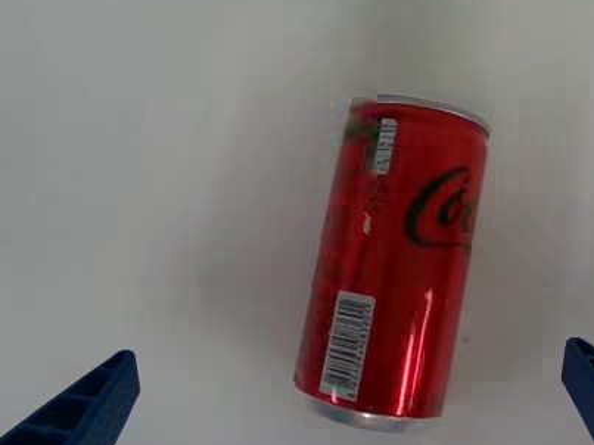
How far should the jaws open to grab the red cola can in centimeters? Leave out the unit.
5
Work out how long the red cola can is. (Unit: centimeters) Leave out the unit.
10
What's the z-distance of the red cola can from the camera in centimeters? Leave out the unit.
18
